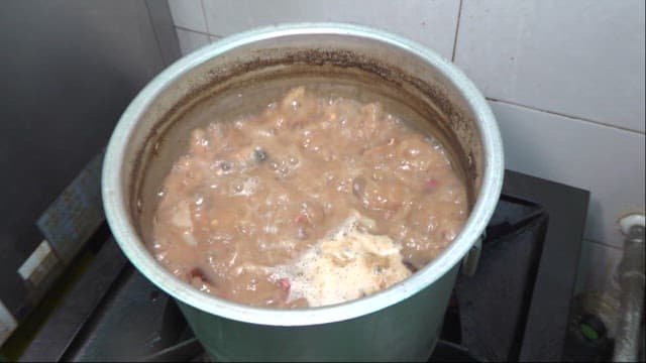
Q: width of the pot rim?
A: It measures about 30.0 centimeters.
